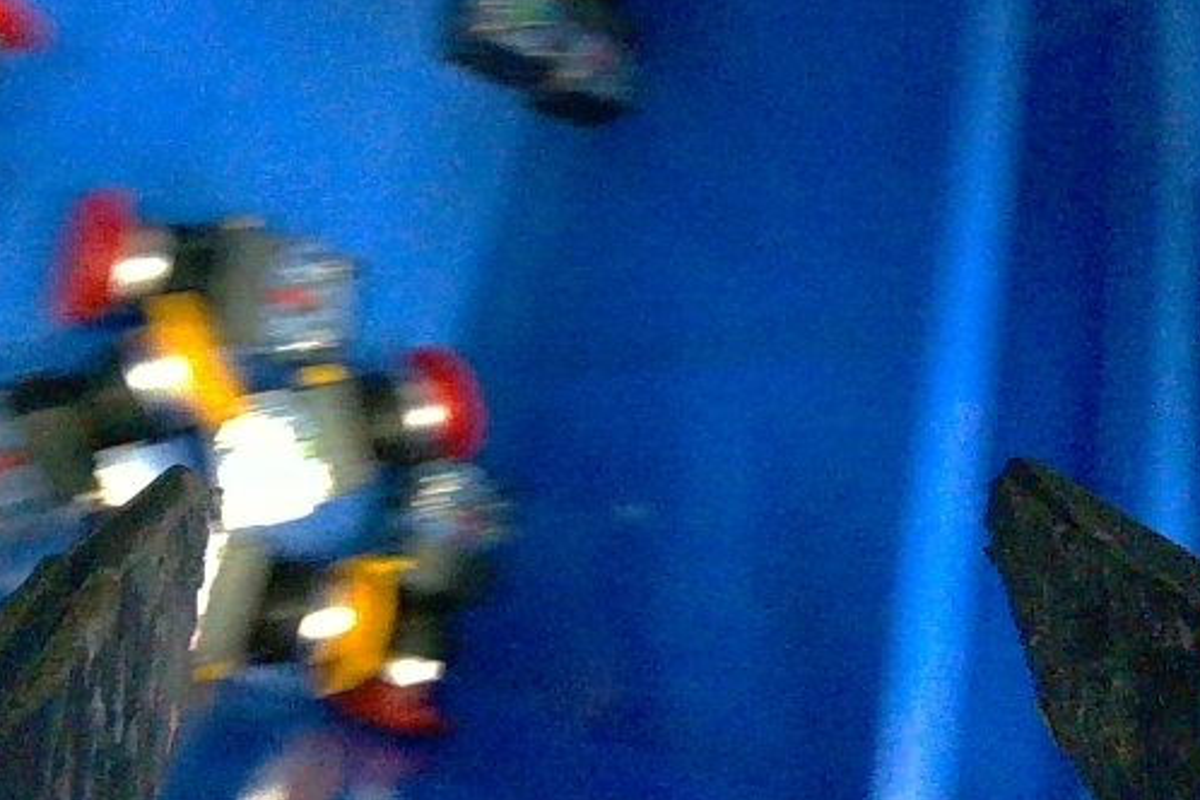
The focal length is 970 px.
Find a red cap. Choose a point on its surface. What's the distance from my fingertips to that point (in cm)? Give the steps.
Where the fingertips would meet: pixel (579, 481), depth ≈ 10.2 cm
Red cap: pixel (97, 230), depth ≈ 24.9 cm
Ahead = object depth - fingertip depth = 24.9 - 10.2 = 14.7 cm
Right of the fingertips ≈ -11.2 cm
Down from the fingertips ≈ -3.4 cm
Total distance = √(ahead² + right² + down²) = √(14.7² + (-11.2)² + (-3.4)²) = 18.8 cm
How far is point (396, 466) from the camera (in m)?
0.29
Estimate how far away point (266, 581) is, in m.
0.26
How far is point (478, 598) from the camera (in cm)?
29.5
